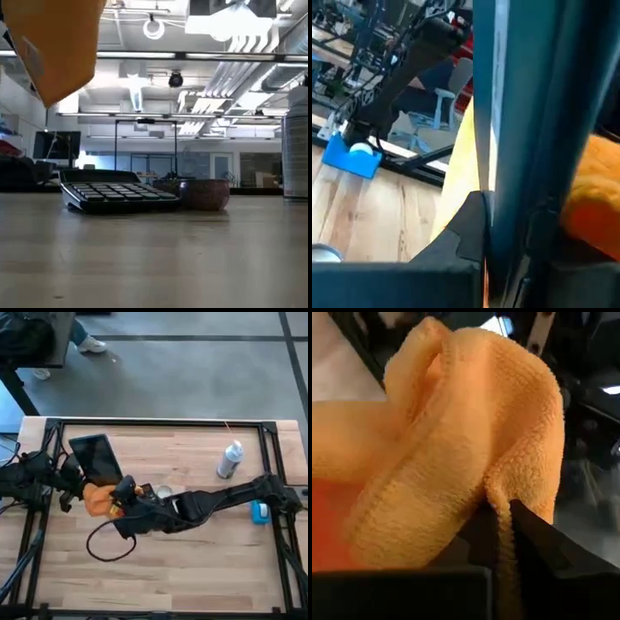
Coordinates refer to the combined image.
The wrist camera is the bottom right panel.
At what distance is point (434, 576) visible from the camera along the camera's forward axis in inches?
1.41

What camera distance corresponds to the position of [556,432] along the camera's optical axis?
0.356 feet

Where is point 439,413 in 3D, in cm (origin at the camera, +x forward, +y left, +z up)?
(10.4, 1.0, 2.0)

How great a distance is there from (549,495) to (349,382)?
1.275 feet

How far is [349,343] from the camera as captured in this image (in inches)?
16.11

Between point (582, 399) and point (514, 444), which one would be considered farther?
point (582, 399)

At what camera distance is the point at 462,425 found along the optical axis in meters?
0.104

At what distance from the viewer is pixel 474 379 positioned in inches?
4.31

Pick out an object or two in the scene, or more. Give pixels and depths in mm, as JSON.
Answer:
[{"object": "cloth", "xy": [496, 502], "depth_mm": 101}]

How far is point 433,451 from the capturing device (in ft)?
0.344

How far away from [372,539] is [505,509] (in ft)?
0.172

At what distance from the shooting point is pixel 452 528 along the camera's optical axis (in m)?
0.110

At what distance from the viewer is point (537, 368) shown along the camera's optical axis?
0.361 feet

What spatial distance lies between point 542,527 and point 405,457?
58mm

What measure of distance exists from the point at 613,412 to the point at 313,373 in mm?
355

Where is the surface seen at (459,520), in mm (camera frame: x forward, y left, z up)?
(110, 2, -22)

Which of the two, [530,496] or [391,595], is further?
[530,496]

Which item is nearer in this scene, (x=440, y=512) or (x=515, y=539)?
(x=515, y=539)
